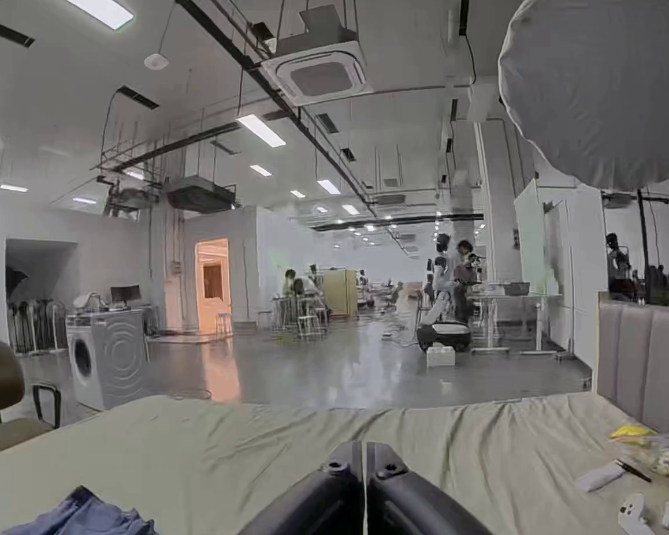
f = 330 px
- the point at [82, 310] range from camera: 2.3 meters
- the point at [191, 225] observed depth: 8.0 meters
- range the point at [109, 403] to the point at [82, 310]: 0.8 meters
